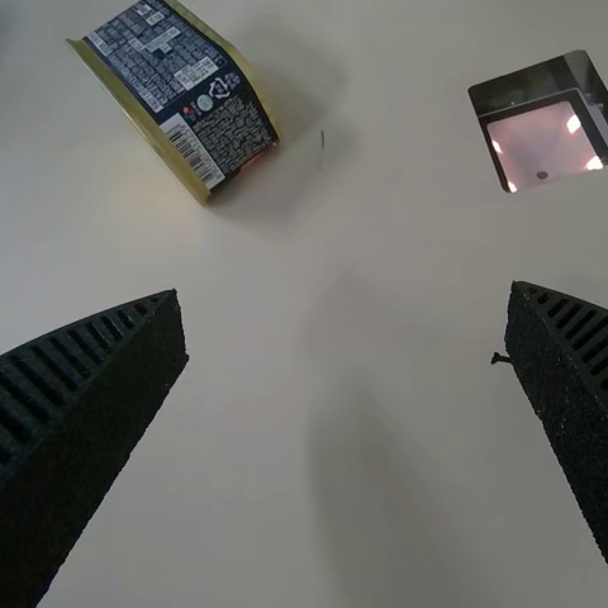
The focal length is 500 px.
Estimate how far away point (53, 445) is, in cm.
7.3
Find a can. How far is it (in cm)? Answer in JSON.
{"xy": [181, 94], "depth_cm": 19.3}
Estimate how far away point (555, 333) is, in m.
0.10
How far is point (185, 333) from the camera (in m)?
0.21
